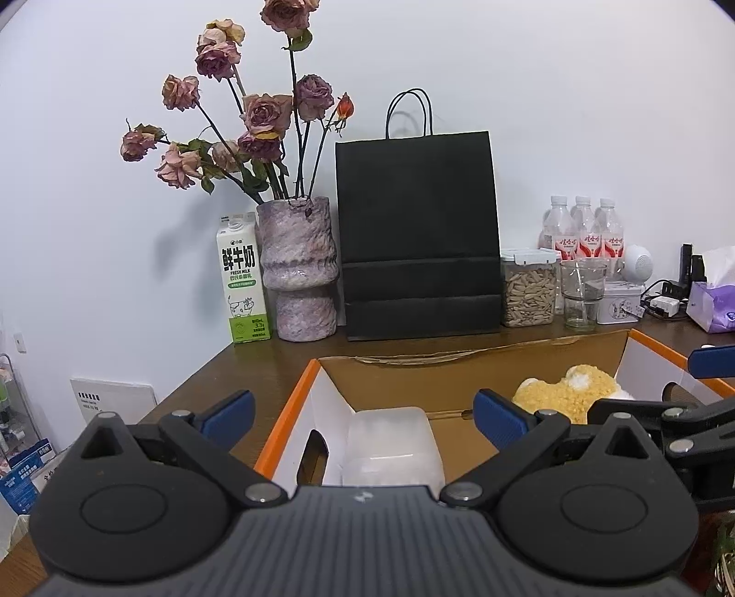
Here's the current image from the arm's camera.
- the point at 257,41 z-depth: 0.55 m
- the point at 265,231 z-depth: 0.54 m
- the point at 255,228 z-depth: 0.58 m
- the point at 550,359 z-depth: 0.30 m
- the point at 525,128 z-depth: 0.56 m
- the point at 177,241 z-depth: 0.68 m
